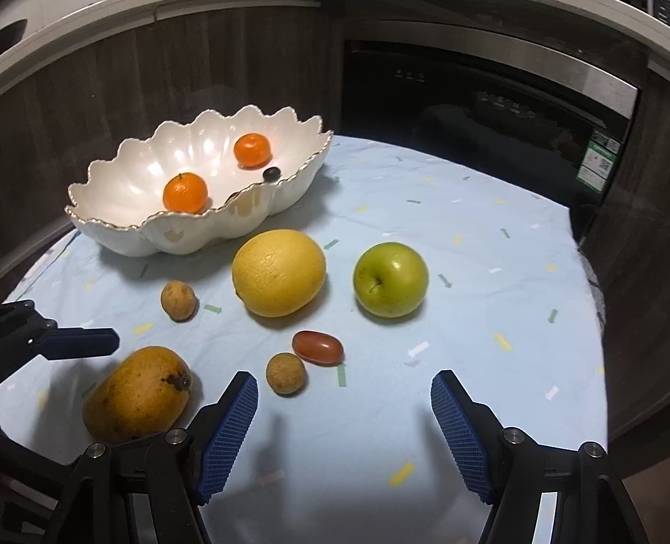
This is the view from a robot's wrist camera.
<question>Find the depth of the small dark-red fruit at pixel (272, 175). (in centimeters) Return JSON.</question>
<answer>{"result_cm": 31}</answer>
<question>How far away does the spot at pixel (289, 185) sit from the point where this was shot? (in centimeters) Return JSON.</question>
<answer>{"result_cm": 22}</answer>
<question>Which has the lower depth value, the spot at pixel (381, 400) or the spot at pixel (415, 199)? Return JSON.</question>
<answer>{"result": "spot at pixel (381, 400)"}</answer>
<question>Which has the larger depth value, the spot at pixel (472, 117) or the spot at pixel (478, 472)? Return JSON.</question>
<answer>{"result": "spot at pixel (472, 117)"}</answer>
